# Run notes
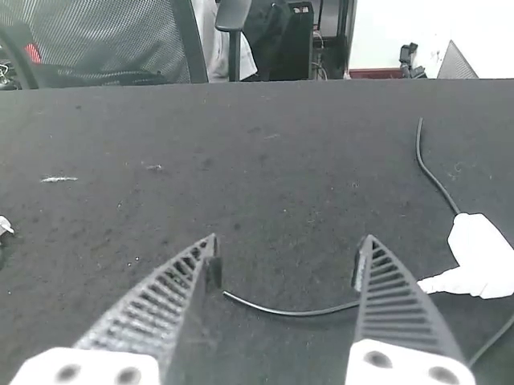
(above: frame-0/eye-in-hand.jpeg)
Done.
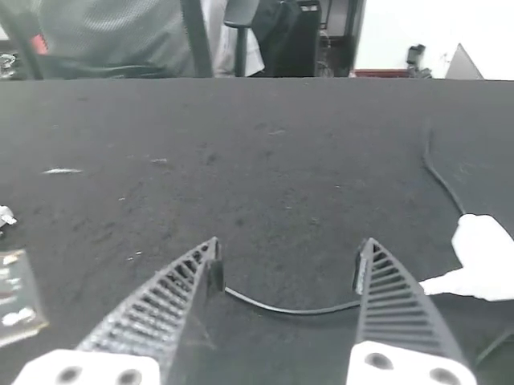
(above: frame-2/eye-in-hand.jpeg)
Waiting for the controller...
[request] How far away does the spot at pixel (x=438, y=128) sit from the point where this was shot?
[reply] ~12.6 inches.
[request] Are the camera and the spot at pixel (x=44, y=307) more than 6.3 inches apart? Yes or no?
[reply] Yes.
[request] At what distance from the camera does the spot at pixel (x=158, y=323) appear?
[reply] ~3.5 inches.
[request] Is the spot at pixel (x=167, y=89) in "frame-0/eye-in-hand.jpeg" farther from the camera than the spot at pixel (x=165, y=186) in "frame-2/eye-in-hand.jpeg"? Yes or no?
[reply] Yes.
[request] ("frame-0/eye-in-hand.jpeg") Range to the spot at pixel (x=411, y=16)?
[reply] ~60.0 inches.
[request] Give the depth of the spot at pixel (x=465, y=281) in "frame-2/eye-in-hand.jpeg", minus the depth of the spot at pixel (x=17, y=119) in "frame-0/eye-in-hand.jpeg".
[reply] -7.6 inches.
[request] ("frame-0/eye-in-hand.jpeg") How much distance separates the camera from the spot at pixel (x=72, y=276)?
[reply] ~10.3 inches.
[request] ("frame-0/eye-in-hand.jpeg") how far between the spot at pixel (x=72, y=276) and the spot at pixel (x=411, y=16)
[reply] ~66.2 inches.
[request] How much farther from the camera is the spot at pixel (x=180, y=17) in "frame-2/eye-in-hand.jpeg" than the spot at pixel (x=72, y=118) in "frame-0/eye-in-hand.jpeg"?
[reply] 10.3 inches.
